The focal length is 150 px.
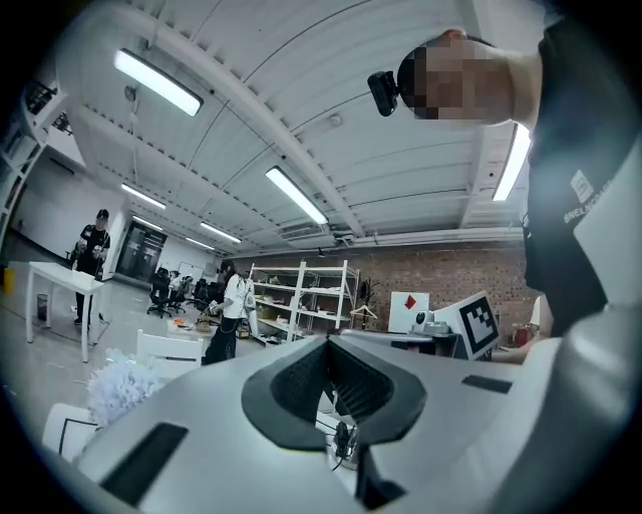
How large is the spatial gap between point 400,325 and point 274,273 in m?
3.29

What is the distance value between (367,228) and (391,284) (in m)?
1.29

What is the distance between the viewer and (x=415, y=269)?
2490 millimetres

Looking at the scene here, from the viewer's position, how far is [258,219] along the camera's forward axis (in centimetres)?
329.6

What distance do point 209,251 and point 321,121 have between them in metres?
5.38

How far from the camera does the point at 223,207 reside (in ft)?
10.03

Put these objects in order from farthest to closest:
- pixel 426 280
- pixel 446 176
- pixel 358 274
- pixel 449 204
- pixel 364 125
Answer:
pixel 358 274 > pixel 426 280 > pixel 449 204 > pixel 446 176 > pixel 364 125

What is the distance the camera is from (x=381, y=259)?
2.89 meters

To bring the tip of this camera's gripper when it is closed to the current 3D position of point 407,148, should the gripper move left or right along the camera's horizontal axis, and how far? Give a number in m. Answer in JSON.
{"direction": "right", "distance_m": 0.932}

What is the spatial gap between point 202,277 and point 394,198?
20.085 ft

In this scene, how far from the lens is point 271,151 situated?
1670 mm

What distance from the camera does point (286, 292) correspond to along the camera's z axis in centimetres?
375.1

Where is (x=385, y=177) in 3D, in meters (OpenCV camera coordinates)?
(0.839, -1.124, 1.834)

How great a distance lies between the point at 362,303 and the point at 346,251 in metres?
1.22

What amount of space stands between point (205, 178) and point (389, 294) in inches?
158.64

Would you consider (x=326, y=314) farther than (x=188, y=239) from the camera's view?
No

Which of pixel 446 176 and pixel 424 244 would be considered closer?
pixel 446 176

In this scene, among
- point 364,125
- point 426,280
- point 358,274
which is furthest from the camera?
point 358,274

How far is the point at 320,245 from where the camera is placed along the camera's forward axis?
3602 mm

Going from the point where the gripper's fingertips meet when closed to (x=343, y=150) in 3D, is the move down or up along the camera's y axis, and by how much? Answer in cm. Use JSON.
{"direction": "up", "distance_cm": 135.5}

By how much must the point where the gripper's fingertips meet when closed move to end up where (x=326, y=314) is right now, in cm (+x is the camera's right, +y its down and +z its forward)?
(3.4, 88.6, 237.9)

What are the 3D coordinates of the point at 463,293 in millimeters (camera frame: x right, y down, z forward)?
(2300, 561, 1938)

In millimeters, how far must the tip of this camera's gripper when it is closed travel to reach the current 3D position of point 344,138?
1919

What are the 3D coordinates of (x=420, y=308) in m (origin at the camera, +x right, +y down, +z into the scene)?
(1.284, 0.653, 1.764)

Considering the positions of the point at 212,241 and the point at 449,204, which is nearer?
the point at 449,204

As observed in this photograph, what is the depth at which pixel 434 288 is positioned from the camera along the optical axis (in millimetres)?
2220

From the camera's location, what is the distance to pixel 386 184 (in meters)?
1.95
